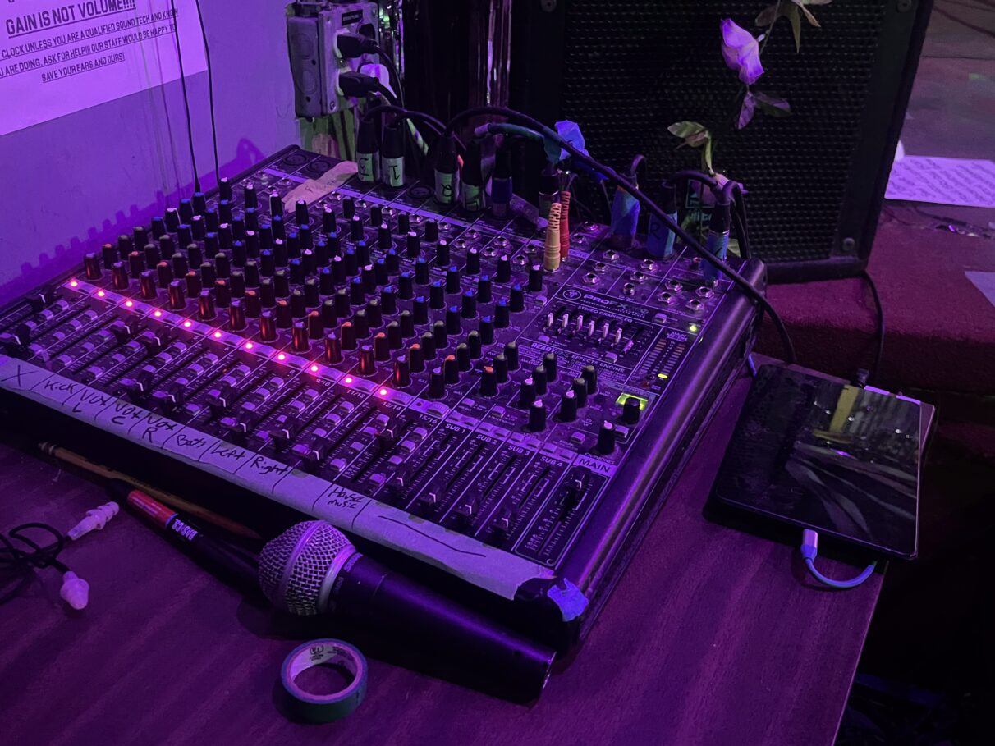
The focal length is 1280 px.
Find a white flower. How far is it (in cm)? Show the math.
Position in the image: (741, 52)
Edges: (726, 18), (754, 81)
Size in pixels = √((754 − 726)² + (81 − 18)²) = 69 px
Physical size ≈ 4.9 cm
Distance from the camera = focal length × physical size ÷ size in pixels = 1280 × 4.9 ÷ 69 = 90.9 cm
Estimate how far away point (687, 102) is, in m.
0.978
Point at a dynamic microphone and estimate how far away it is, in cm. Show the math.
Position in the image: (392, 606)
Edges: (263, 548), (547, 674)
Size in pixels = √((547 − 263)² + (674 − 548)²) = 311 px
Physical size ≈ 16.2 cm
Distance from the camera = focal length × physical size ÷ size in pixels = 1280 × 16.2 ÷ 311 = 66.7 cm
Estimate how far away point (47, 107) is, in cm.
88.0
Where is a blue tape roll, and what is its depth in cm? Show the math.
Position in the image: (333, 699)
Edges: (314, 721), (336, 639)
Size in pixels = √((336 − 314)² + (721 − 639)²) = 85 px
Physical size ≈ 4.3 cm
Distance from the camera = focal length × physical size ÷ size in pixels = 1280 × 4.3 ÷ 85 = 64.8 cm
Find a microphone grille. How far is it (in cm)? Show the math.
Position in the image: (300, 565)
Edges: (275, 605), (327, 524)
Size in pixels = √((327 − 275)² + (605 − 524)²) = 96 px
Physical size ≈ 5.0 cm
Distance from the camera = focal length × physical size ÷ size in pixels = 1280 × 5.0 ÷ 96 = 66.7 cm
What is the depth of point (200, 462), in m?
0.717
